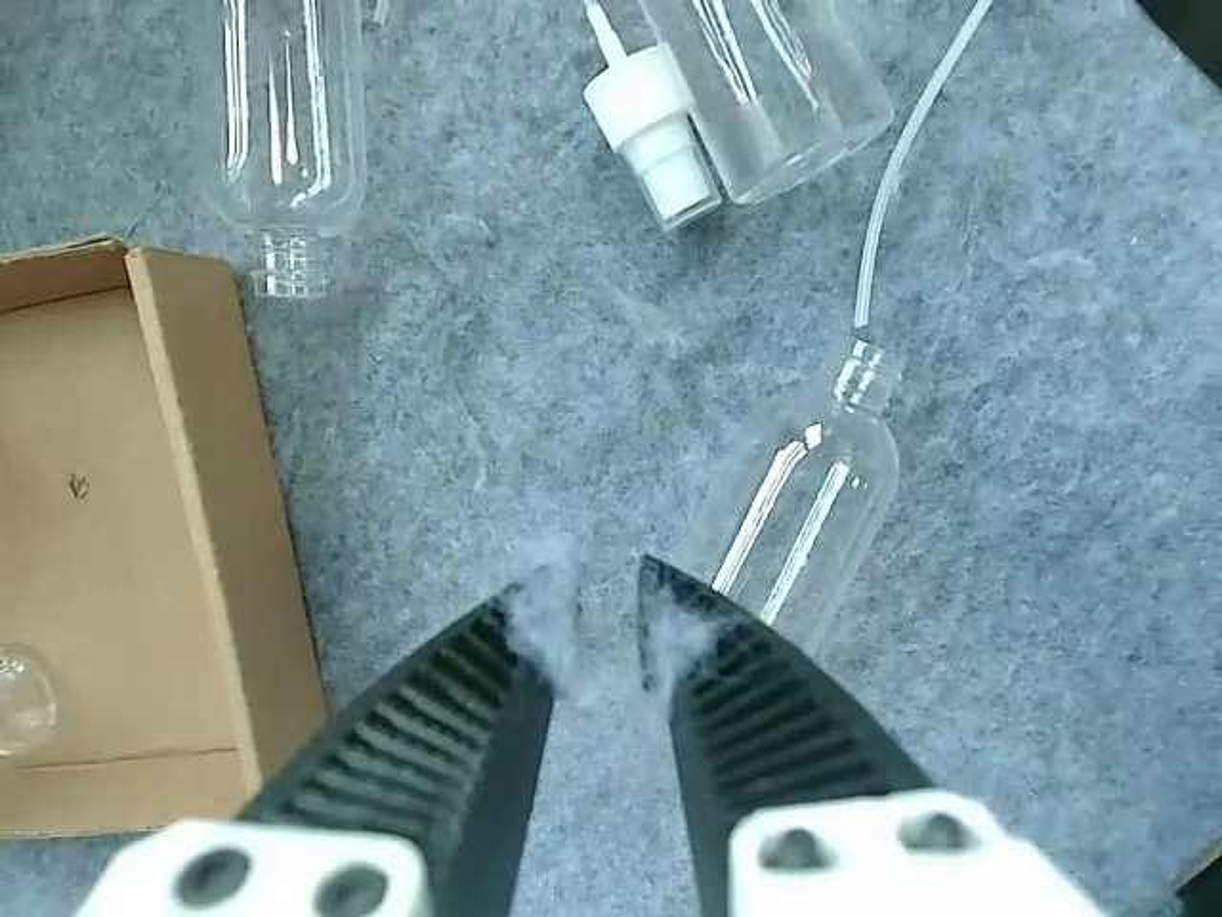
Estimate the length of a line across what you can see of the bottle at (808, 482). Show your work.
Actual span ≈ 4.3 cm
Edge pixels: (737, 447), (881, 518)
Span in the image = √((881 - 737)² + (518 - 447)²) = 161 px
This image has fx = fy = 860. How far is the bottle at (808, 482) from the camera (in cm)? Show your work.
Distance = focal length × actual span / span in the image = 860 × 4.3 / 161 = 23.0 cm
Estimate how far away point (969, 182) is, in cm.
21.7
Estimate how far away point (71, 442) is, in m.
0.268
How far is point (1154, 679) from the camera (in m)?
0.228
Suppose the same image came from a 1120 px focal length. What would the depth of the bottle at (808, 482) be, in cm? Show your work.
Distance = focal length × actual span / span in the image = 1120 × 4.3 / 161 = 29.9 cm
